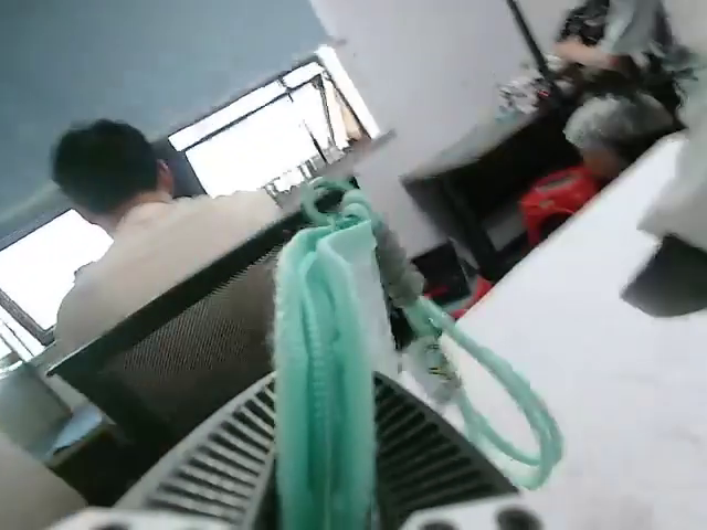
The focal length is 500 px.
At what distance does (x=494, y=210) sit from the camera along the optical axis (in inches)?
90.31

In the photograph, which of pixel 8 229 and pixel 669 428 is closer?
pixel 669 428

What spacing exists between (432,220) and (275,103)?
0.873m

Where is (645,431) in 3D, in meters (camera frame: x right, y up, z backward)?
(0.177, -0.100, -0.304)

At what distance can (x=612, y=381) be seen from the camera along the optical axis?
367 mm

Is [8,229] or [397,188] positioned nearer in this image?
[8,229]

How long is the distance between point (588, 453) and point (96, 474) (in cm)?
137.2

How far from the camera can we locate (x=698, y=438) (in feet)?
0.906

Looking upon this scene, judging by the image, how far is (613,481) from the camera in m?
0.284

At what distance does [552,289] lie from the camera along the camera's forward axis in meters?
0.571

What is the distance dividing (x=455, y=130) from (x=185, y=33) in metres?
1.234

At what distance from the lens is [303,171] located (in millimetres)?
2174

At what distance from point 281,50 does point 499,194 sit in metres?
1.143

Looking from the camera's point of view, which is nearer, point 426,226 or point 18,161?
point 18,161

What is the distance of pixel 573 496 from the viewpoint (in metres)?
0.291

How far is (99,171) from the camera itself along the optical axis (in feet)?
2.738

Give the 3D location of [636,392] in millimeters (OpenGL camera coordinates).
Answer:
(192, -86, -341)

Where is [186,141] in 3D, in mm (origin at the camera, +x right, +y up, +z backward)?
(-681, 504, -2015)

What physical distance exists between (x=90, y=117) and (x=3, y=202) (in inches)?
16.84

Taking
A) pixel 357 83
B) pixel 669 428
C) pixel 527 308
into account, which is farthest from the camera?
pixel 357 83

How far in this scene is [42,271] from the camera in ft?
6.166

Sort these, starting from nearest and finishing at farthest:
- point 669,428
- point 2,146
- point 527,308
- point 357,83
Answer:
point 669,428
point 527,308
point 2,146
point 357,83

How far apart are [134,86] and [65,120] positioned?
274 millimetres
